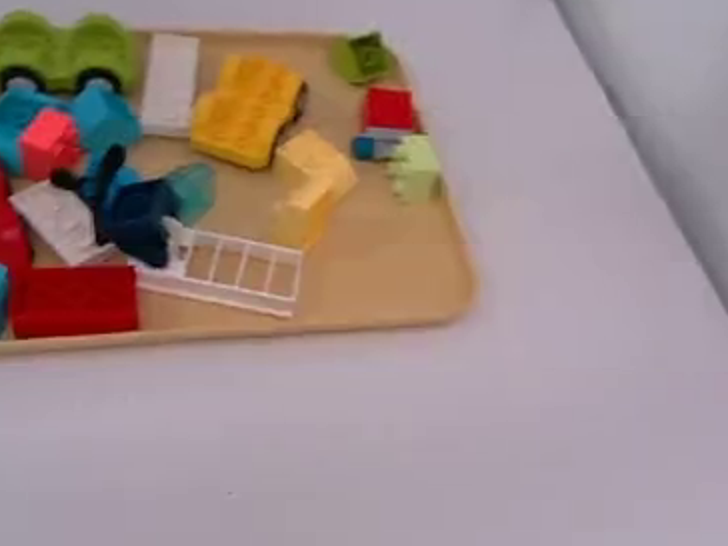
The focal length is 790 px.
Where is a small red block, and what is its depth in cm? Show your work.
Position in the image: (89, 299)
Edges: (10, 304), (137, 298)
Span in the image = sqrt((137 - 10)^2 + (304 - 298)^2) = 127 px
True span: about 6.4 cm
Depth = focal length * true span / span in the image = 790 * 6.4 / 127 = 39.8 cm
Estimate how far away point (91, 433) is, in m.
0.396
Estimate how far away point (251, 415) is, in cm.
41.8
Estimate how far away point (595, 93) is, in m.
0.645
